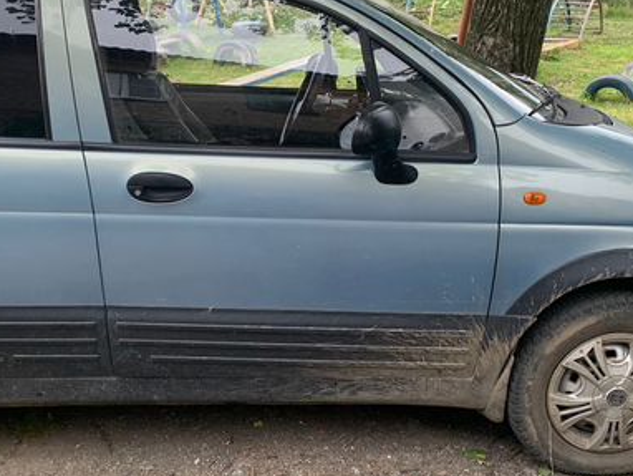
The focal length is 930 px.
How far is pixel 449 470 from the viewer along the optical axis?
3.73m

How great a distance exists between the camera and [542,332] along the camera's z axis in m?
3.59

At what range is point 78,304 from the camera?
11.1ft

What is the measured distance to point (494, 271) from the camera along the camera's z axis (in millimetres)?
3482

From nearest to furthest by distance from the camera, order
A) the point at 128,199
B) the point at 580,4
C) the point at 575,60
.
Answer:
1. the point at 128,199
2. the point at 575,60
3. the point at 580,4

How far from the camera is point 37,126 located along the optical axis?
130 inches

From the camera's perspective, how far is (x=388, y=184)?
3.38 m

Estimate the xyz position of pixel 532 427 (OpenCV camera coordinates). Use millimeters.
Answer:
(830, 730, 3666)

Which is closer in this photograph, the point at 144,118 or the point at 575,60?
the point at 144,118

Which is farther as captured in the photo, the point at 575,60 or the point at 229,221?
the point at 575,60

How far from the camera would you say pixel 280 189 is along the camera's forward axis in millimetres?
3345

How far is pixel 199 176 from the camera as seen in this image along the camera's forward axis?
3.33 m

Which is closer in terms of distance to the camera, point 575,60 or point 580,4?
point 575,60

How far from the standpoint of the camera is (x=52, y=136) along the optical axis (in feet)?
10.9

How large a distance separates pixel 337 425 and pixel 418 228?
1094 millimetres

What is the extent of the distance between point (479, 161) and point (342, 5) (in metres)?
0.77

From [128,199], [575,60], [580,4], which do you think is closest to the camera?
[128,199]

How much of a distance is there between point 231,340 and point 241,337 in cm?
4

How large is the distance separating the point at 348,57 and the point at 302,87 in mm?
213

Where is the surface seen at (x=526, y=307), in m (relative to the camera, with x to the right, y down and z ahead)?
(0.77, 0.26, 3.53)

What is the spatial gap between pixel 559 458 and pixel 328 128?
1.56m

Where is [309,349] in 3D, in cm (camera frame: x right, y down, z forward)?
(-3, 42, 351)

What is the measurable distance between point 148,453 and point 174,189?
117 cm
